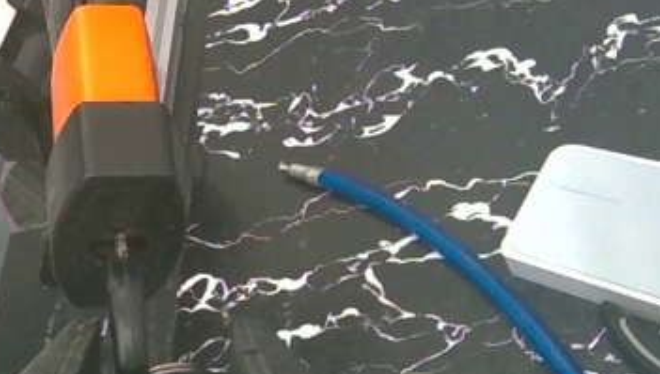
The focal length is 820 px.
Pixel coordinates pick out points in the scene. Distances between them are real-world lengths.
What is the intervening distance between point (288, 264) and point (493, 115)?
0.478ft

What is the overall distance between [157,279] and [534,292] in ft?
1.029

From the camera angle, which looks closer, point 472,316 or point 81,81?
point 81,81

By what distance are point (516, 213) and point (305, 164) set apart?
0.138 metres

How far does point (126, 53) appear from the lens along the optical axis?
141 mm

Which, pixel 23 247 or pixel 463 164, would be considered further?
pixel 23 247

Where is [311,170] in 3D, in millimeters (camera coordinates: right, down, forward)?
(-13, -10, 514)

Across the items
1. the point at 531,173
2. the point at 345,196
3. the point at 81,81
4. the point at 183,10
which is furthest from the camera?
the point at 183,10

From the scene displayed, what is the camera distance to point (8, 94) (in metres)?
0.479

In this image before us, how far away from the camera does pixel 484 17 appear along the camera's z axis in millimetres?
540

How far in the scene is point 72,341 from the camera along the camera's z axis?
0.121m

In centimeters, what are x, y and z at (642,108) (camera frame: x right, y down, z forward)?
(15.9, -4.0, 46.5)

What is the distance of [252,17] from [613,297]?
1.138 feet

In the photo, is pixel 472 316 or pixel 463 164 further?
pixel 463 164

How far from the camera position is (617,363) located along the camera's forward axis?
1.299 ft

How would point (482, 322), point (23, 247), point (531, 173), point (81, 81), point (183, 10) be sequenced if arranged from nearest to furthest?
1. point (81, 81)
2. point (482, 322)
3. point (531, 173)
4. point (23, 247)
5. point (183, 10)

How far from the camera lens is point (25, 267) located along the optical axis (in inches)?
22.62

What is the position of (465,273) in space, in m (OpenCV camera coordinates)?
(0.069, 0.046, 0.447)

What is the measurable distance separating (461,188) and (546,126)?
2.23 inches

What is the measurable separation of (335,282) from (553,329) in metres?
0.119

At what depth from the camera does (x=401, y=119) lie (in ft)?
1.707

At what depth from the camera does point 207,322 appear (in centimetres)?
49.2

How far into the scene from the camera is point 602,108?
47.3cm
